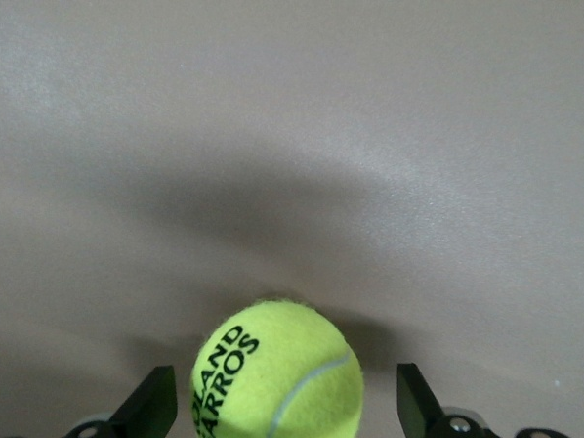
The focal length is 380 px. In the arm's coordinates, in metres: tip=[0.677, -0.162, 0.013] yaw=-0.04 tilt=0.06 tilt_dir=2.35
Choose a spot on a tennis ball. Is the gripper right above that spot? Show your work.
Tennis ball: pixel (277, 383)
Spot straight below the gripper: (287, 373)
Gap right in the image: about 0.001 m
Gap up in the image: about 0.015 m (measured in the arm's xy plane; from this camera angle, the point appears below the landing spot)
Image right, in the arm's axes = (cos(yaw), sin(yaw)) = (cos(-0.04), sin(-0.04)) = (0.999, -0.040)
Image up, in the arm's axes = (-sin(yaw), cos(yaw)) = (0.040, 0.999)
Move = gap right * image right + gap up * image up = 0.001 * (0.999, -0.040) + 0.015 * (0.040, 0.999) = (0.002, 0.015) m
Goal = tip + move = (0.677, -0.162) + (0.002, 0.015) = (0.679, -0.147) m
Distance to move = sqrt(0.002^2 + 0.015^2) = 0.015 m
Lined up (within 0.02 m)? 0.015 < 0.02, so yes
